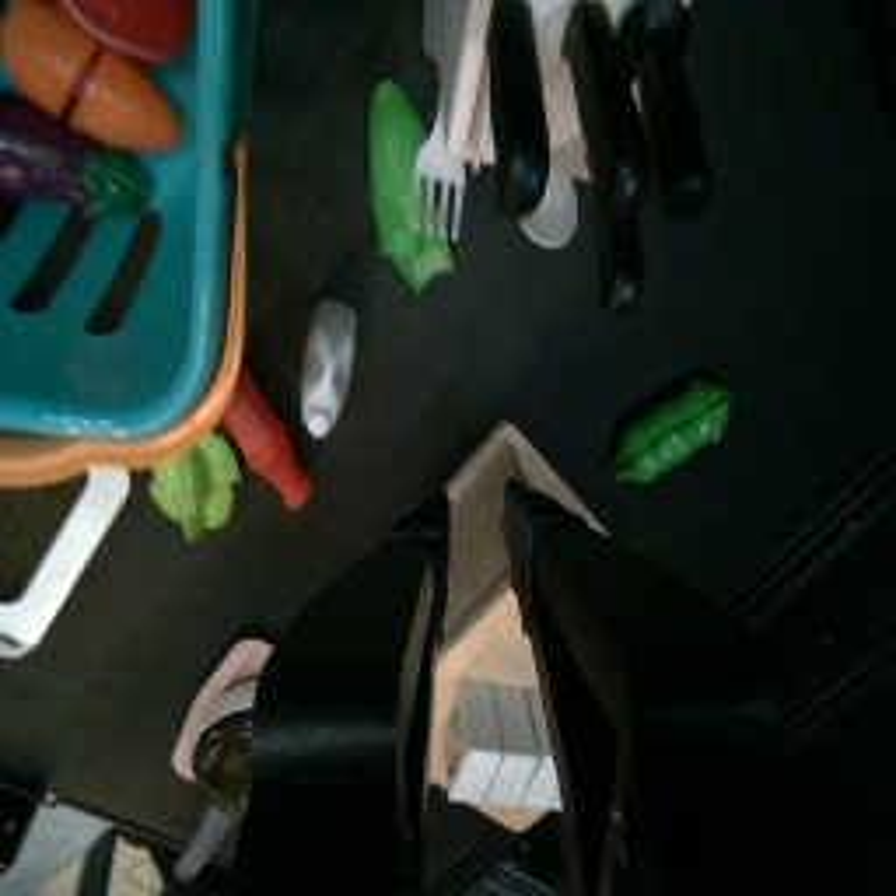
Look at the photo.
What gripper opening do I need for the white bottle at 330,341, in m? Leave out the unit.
0.027

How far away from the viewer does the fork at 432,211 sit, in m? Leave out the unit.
0.302

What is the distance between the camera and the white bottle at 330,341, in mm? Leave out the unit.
305

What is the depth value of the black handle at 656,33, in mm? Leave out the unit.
173

